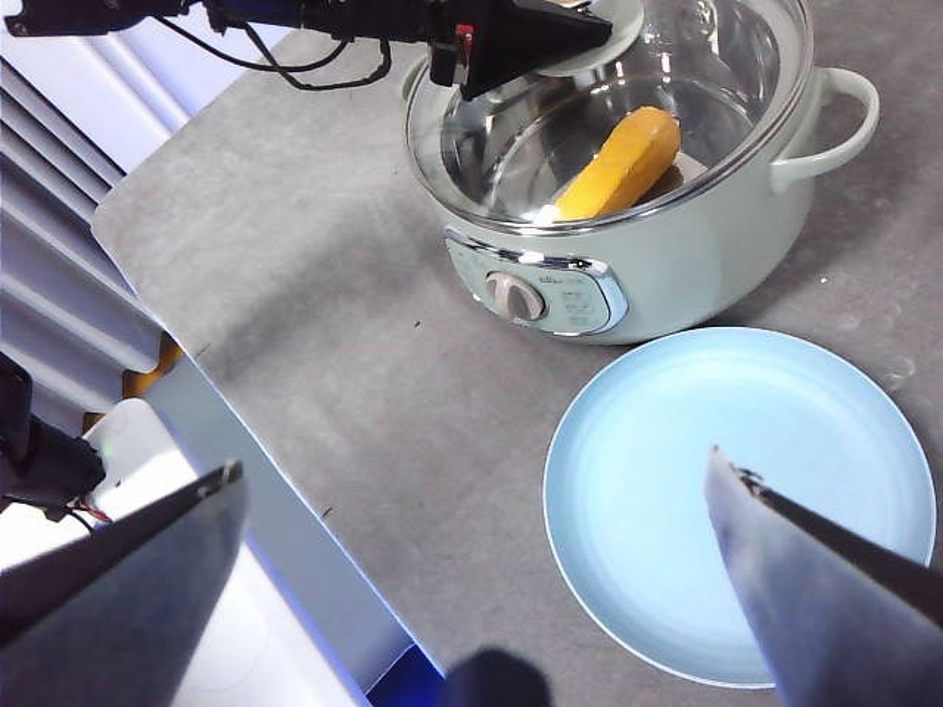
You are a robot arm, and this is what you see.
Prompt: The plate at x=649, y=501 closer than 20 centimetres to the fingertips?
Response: Nope.

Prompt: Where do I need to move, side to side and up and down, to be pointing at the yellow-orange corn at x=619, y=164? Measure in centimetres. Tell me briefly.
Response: Move 8.7 centimetres right and 3.1 centimetres up.

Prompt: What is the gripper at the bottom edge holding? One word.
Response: Nothing

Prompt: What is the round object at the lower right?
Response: It is a light blue plate.

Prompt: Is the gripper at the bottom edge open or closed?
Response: The gripper is open, with its jaws spread wide apart.

